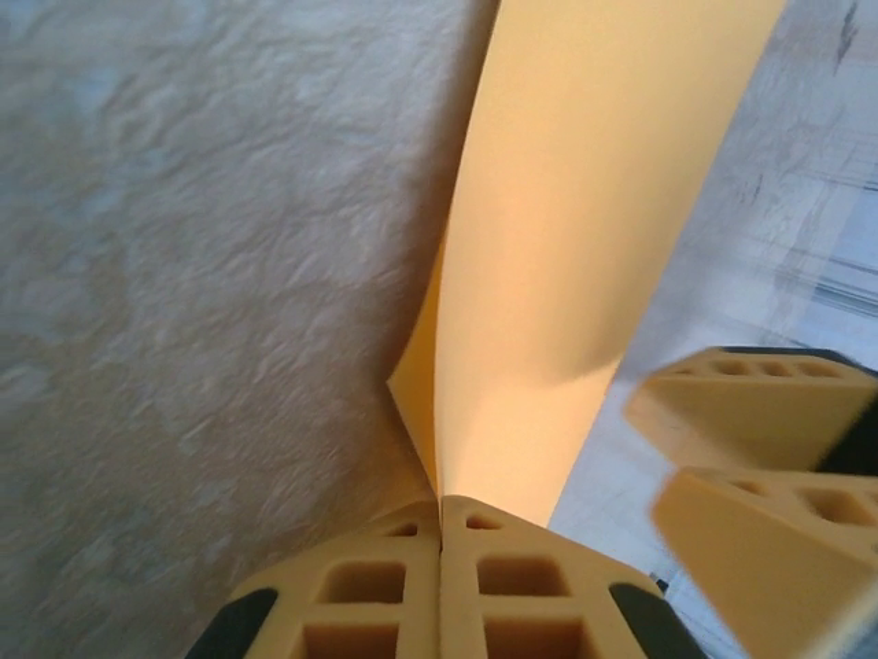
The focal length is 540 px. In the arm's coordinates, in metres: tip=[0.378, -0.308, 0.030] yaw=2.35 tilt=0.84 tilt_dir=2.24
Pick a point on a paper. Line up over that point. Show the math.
Paper: at (576, 247)
Spot straight below the gripper: (396, 490)
Offset right in the picture ≈ 0.051 m
Offset up in the picture ≈ 0.034 m
Picture right, in the arm's axes = (cos(yaw), sin(yaw)) = (cos(2.35), sin(2.35)) = (-0.703, 0.711)
Picture up, in the arm's axes = (-sin(yaw), cos(yaw)) = (-0.711, -0.703)
Move = offset right × picture right + offset up × picture up = 0.051 × (-0.703, 0.711) + 0.034 × (-0.711, -0.703) = (-0.060, 0.012) m
Target = tip + move = (0.378, -0.308) + (-0.060, 0.012) = (0.318, -0.296) m
Distance to move = √((-0.060)² + 0.012²) = 0.061 m
Lined up before moving (within 0.02 m)? 0.061 ≥ 0.02, so no
